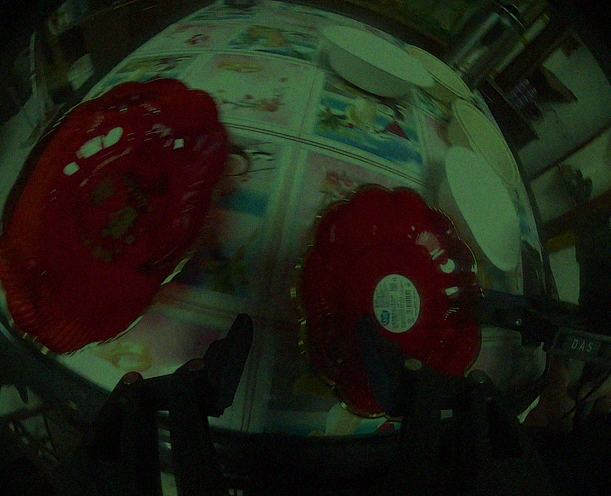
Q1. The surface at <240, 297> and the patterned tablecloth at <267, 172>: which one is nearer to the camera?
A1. the surface at <240, 297>

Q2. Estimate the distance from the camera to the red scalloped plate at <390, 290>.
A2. roughly 164mm

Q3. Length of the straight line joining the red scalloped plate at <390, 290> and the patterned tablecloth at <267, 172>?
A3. roughly 128mm

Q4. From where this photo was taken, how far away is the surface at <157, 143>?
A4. roughly 142mm

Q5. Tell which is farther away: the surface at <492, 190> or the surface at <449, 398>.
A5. the surface at <492, 190>

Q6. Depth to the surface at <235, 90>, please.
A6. roughly 188mm

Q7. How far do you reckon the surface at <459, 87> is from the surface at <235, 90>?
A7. roughly 409mm

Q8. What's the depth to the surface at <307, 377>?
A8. roughly 134mm

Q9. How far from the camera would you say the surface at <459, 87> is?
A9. roughly 285mm

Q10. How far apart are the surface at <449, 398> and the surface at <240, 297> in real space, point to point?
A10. roughly 123mm

